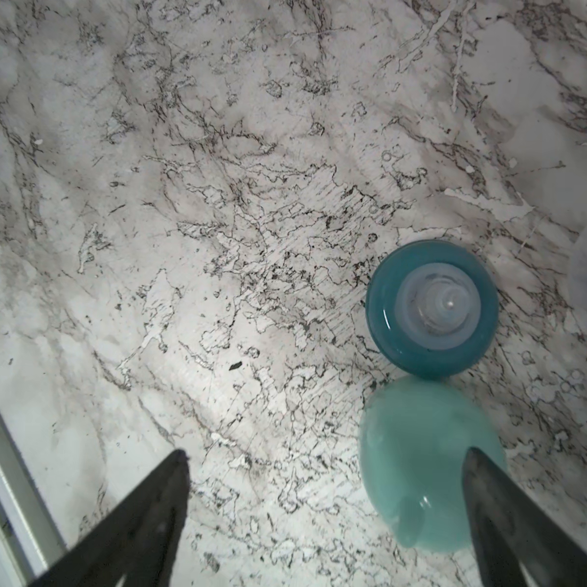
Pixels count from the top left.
[request] Tell me the along-axis distance from the gripper's tips to the teal nipple collar at 432,310. A rough figure will do.
[reply] 3 inches
[request] how much do i slide the jaws over and up or down so they're lined up on the teal nipple collar at 432,310
A rough figure will do.
[reply] 2 inches right / 0 inches up
[request] Please say if the mint dome cap at 423,462 is on the left or right of the tool.
[reply] Right
[request] How much more forward travel do the fingers need to be level with the mint dome cap at 423,462? A rough figure will do.
[reply] 1 inch
